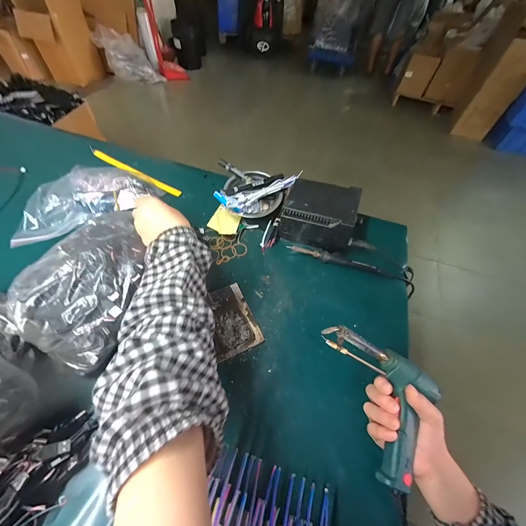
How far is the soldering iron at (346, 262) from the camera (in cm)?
50.1
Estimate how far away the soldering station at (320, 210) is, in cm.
51.4
